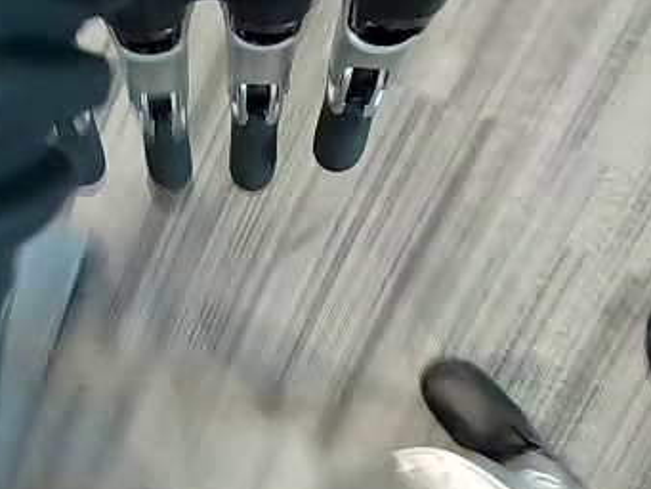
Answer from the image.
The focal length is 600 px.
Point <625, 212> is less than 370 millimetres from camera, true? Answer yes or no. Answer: No.
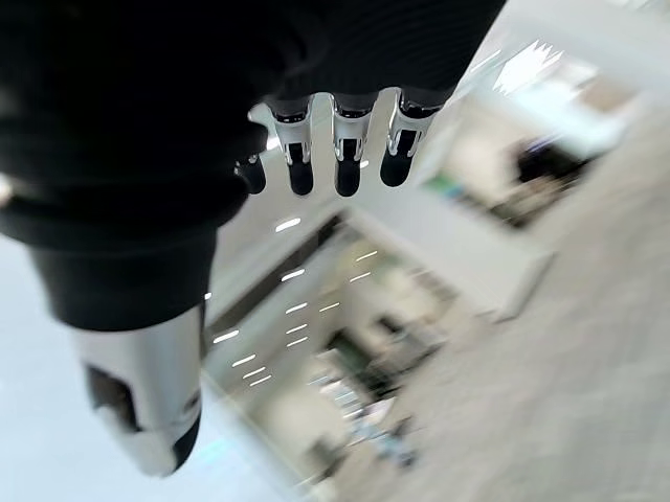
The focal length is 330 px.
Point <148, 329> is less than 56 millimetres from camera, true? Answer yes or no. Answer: No.
